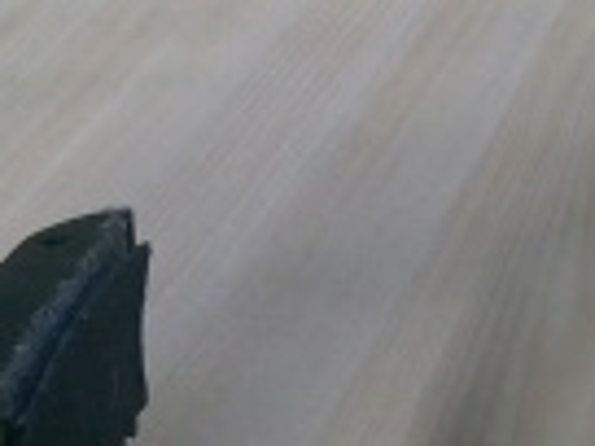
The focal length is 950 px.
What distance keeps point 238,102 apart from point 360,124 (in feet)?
0.095

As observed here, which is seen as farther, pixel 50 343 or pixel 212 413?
pixel 212 413

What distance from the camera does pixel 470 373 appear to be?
0.181 metres

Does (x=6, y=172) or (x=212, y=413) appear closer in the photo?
(x=212, y=413)

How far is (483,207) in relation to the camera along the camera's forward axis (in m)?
0.206

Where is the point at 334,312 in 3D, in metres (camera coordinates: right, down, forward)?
(0.008, 0.018, 0.188)

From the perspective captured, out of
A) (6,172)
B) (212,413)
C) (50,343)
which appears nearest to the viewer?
(50,343)

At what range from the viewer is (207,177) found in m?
0.209

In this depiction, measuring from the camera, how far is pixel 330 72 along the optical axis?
23.0 centimetres

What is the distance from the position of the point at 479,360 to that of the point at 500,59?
0.087 meters

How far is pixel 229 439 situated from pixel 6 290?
0.095 meters

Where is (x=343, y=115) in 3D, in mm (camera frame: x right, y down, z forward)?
(11, -25, 221)

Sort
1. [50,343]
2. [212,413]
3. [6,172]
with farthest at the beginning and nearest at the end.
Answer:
[6,172] → [212,413] → [50,343]

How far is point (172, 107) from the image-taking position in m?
0.221

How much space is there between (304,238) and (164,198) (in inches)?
1.23

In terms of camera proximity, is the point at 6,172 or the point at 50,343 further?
the point at 6,172

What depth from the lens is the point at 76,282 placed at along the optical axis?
0.278 ft

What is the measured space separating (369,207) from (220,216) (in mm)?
32

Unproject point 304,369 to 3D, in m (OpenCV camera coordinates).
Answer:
(0.002, 0.028, 0.180)

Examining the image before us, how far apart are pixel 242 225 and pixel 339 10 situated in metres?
0.073

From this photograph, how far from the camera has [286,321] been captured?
0.187 m

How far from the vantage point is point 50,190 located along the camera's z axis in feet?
0.673

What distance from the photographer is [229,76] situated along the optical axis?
22.8cm
